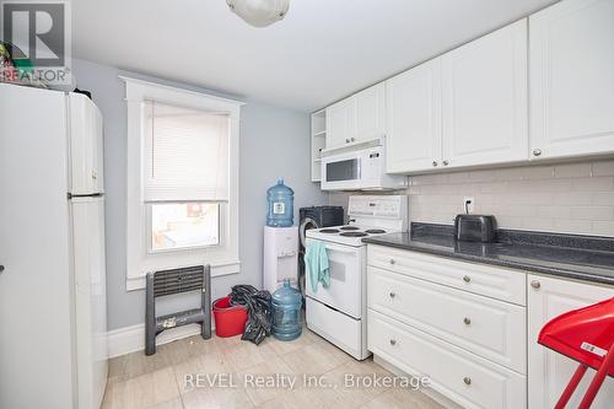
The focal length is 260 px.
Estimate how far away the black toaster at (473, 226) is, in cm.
183.0
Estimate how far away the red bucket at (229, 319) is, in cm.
236.5
